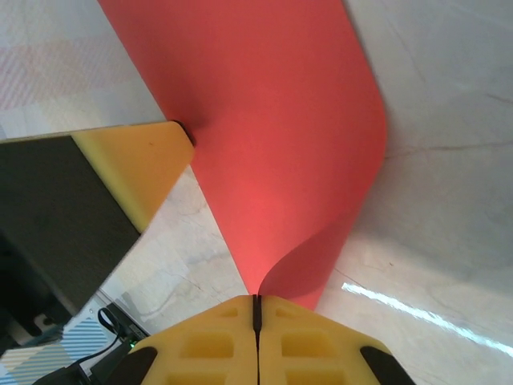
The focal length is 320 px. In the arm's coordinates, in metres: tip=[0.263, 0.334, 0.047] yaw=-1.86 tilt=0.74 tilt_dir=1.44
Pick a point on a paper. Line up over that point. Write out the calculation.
Paper: at (264, 119)
Going straight down, the gripper lands at: (321, 251)
Gap right in the picture ≈ -0.027 m
Gap up in the picture ≈ 0.044 m
Picture right, in the arm's axes = (cos(yaw), sin(yaw)) = (cos(-1.86), sin(-1.86)) = (-0.285, -0.958)
Picture up, in the arm's axes = (-sin(yaw), cos(yaw)) = (0.958, -0.285)
Move = gap right · picture right + gap up · picture up = -0.027 · (-0.285, -0.958) + 0.044 · (0.958, -0.285) = (0.050, 0.013) m
Goal = tip + move = (0.263, 0.334) + (0.050, 0.013) = (0.313, 0.347) m
Length of the move = √(0.050² + 0.013²) = 0.052 m
Lined up already (within 0.02 m)? 0.052 ≥ 0.02, so no
